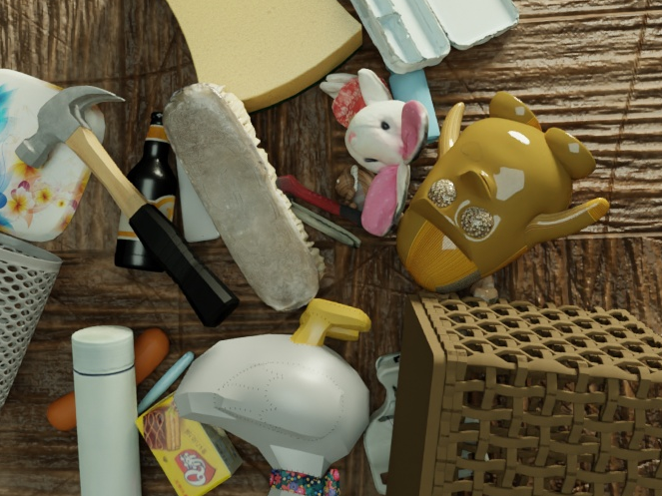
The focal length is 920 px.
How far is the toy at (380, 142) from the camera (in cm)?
97.8
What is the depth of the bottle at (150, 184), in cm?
104.7
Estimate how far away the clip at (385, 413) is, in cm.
98.0
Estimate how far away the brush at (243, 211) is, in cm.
99.1
